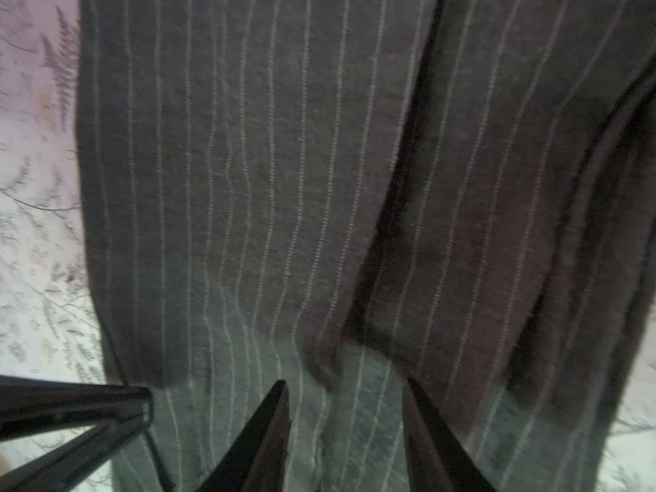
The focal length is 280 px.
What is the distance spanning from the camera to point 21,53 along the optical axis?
17.2 cm

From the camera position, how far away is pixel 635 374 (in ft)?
0.297

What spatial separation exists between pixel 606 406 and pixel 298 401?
117mm

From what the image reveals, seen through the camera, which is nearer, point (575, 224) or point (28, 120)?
point (575, 224)

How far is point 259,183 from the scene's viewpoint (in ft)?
0.355

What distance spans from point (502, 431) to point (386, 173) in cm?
10.0

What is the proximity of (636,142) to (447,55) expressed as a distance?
0.060 meters

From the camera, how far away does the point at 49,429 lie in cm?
10.7

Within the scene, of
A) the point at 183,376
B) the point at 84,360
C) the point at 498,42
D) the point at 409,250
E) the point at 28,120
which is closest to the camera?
the point at 498,42

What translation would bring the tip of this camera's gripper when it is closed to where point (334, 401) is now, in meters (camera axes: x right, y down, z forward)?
(-0.002, 0.012, 0.022)

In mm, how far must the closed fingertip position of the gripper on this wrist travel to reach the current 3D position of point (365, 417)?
28

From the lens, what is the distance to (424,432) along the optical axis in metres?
0.069

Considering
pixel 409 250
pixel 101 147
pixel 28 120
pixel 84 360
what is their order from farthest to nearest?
1. pixel 84 360
2. pixel 28 120
3. pixel 101 147
4. pixel 409 250

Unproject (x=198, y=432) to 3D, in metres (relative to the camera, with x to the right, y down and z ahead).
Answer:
(-0.069, 0.094, 0.155)

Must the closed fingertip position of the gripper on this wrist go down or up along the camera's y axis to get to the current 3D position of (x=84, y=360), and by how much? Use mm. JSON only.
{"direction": "down", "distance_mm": 27}

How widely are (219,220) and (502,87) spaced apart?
0.112 metres

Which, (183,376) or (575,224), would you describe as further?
(183,376)

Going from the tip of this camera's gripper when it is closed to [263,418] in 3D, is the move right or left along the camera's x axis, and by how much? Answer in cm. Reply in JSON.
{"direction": "left", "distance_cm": 2.3}

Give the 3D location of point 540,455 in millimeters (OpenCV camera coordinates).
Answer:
(78, 72, 97)

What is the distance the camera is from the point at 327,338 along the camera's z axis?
11.1 cm

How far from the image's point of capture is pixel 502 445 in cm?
10.2

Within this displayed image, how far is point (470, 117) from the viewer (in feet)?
0.269

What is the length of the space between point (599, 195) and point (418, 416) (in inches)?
3.28

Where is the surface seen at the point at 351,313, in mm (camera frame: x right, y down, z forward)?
(10, 25, 110)

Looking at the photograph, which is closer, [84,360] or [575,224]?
[575,224]

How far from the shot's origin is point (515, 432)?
9.9 cm

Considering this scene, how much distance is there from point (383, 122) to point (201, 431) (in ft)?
0.555
